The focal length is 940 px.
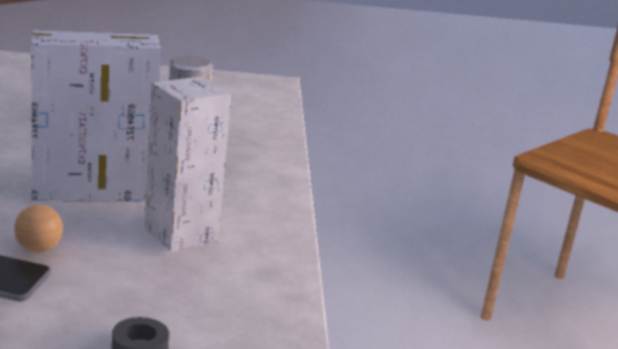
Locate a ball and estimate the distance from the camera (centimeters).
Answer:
(38, 228), 106.5 centimeters

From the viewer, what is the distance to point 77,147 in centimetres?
120.0

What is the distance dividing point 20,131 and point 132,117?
313 millimetres

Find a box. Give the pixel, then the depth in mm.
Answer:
[91, 115], 1186 mm

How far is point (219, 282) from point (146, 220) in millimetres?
151

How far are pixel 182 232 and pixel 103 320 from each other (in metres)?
0.18

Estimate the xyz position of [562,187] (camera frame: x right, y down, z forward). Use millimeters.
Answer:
(596, 32, 2285)

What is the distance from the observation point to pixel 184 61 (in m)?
1.44

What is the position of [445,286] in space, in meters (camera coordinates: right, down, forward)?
(0.382, 0.314, 2.676)

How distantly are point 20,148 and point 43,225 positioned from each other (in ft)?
1.10

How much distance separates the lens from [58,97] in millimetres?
1166

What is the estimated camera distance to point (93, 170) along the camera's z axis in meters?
1.22

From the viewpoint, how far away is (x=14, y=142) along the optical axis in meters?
1.39

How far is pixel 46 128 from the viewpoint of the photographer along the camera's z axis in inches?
46.43

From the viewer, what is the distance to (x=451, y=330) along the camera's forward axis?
246.5 centimetres

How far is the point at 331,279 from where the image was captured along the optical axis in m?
2.63
